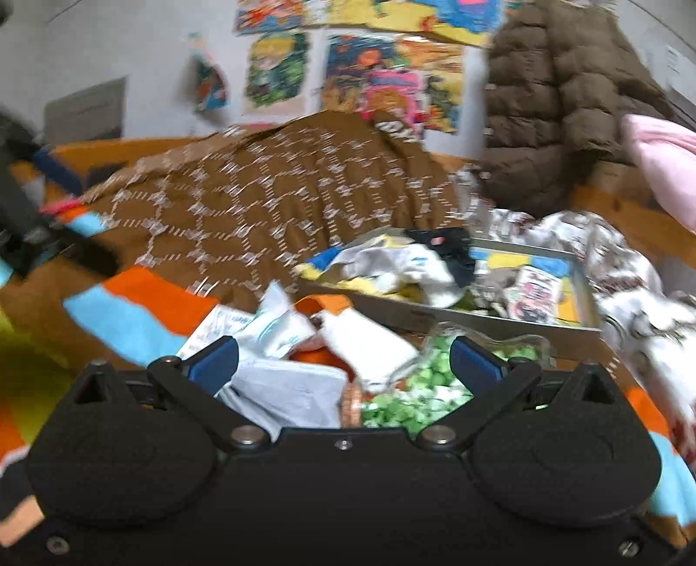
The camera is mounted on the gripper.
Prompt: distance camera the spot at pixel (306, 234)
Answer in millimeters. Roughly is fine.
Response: 574 millimetres

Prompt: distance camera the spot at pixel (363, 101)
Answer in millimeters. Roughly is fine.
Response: 1145 millimetres

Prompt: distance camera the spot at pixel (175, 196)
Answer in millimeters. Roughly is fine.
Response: 492 millimetres

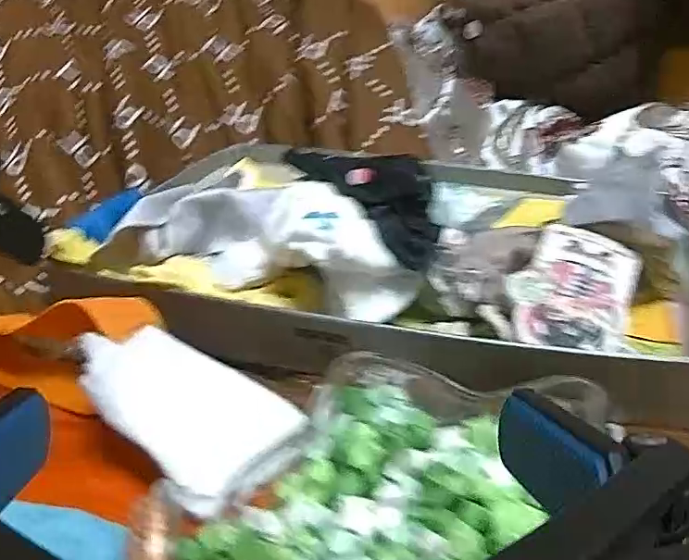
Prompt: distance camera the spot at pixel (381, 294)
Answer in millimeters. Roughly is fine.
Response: 385 millimetres

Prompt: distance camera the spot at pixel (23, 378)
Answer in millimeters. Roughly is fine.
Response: 306 millimetres

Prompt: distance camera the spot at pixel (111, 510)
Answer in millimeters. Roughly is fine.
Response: 260 millimetres

